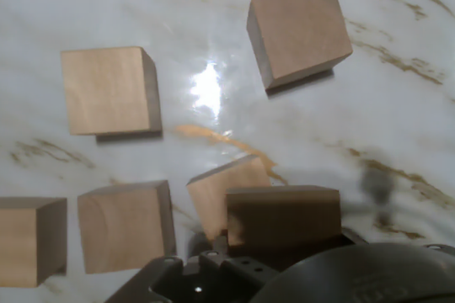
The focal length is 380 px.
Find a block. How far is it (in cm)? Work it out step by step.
Pixel: (11, 228)
Edges: (11, 198), (11, 286)
Size in the image = 286 - 198 = 88 px
Actual size ≈ 7.1 cm
Depth = focal length × actual size / size in the image = 380 × 7.1 / 88 = 30.7 cm
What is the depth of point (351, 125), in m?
0.332
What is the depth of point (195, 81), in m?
0.332
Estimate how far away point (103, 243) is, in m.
0.276
